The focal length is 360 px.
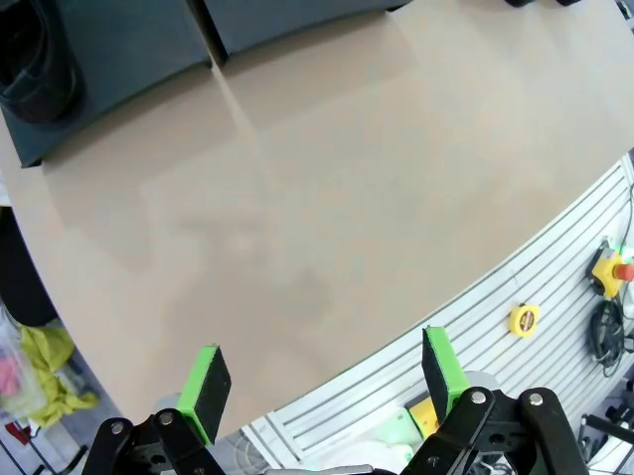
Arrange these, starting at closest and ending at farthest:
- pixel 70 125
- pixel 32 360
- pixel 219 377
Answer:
1. pixel 219 377
2. pixel 70 125
3. pixel 32 360

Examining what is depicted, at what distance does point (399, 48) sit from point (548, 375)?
0.683m

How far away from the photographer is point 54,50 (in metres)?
0.198

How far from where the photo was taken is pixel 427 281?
1.319 feet

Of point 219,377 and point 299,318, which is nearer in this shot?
point 219,377

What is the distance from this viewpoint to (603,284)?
0.588 meters

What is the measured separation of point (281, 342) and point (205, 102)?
267mm

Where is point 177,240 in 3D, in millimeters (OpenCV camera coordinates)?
(-142, 3, 350)

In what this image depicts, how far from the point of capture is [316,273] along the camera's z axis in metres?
0.378

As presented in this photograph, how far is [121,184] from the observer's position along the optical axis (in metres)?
0.337

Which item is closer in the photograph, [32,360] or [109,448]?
[109,448]

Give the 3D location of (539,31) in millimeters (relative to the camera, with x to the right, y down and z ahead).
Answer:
(361, -339, 440)

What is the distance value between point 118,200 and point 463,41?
46.9 cm

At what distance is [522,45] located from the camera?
43.2 cm

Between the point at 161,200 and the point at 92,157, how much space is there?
0.314 ft

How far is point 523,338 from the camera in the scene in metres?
0.593

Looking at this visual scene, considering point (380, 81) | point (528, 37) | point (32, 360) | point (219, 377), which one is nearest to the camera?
point (219, 377)

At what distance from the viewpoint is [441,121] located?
0.404 meters

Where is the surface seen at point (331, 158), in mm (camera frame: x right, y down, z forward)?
(15, -84, 379)

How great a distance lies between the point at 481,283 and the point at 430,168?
10.92 inches

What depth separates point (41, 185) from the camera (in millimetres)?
316

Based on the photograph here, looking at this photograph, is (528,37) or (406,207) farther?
(528,37)

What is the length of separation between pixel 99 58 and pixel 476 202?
17.40 inches
